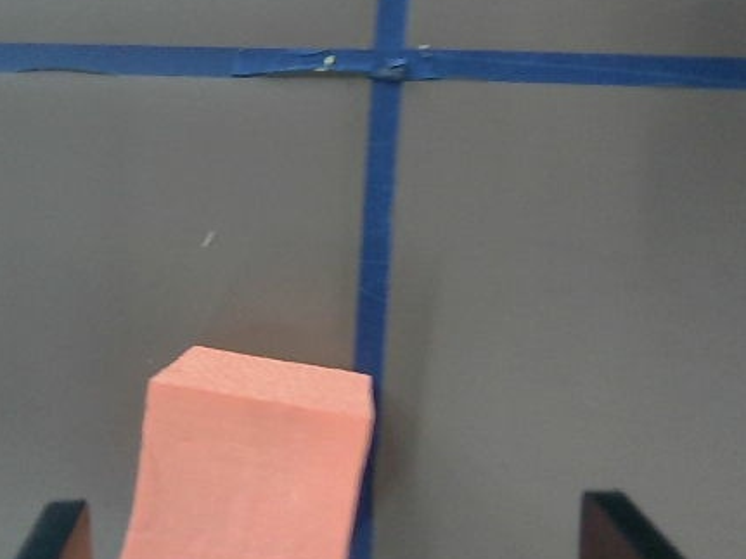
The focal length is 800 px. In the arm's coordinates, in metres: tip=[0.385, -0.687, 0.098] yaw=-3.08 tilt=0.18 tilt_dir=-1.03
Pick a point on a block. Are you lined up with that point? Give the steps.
Block: pixel (333, 546)
Spot straight below the gripper: (333, 465)
Error right in the image ~ 0.000 m
Error up in the image ~ -0.021 m
Image right, in the arm's axes = (cos(yaw), sin(yaw)) = (cos(-3.08), sin(-3.08)) = (-0.998, -0.062)
Image up, in the arm's axes = (-sin(yaw), cos(yaw)) = (0.062, -0.998)
Move = error right * image right + error up * image up = 0.000 * (-0.998, -0.062) + (-0.021) * (0.062, -0.998) = (-0.001, 0.021) m
Goal = tip + move = (0.385, -0.687) + (-0.001, 0.021) = (0.384, -0.666) m
Distance to move = sqrt((-0.001)**2 + 0.021**2) = 0.021 m
Lined up (within 0.02 m)? 0.021 >= 0.02, so no
